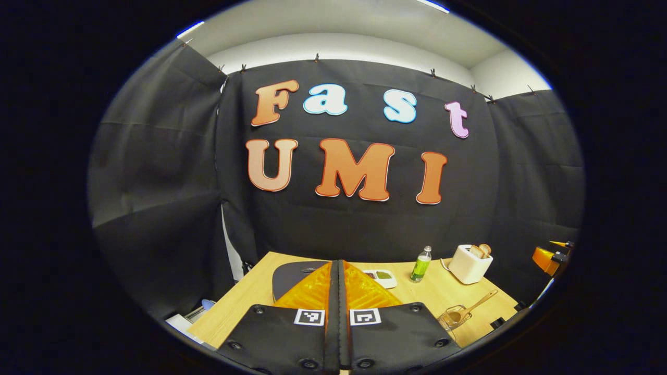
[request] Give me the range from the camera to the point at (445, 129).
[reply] Its depth is about 72.7 centimetres.
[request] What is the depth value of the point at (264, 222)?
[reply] Looks like 90.1 centimetres.
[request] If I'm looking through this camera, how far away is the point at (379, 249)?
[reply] The depth is 83.1 centimetres.
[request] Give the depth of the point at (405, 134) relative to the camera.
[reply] That's 75.0 centimetres.
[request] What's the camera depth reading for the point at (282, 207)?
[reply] That's 86.7 centimetres.
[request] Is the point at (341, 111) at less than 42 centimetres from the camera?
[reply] no
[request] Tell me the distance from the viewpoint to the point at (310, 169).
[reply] Close to 80.6 centimetres.
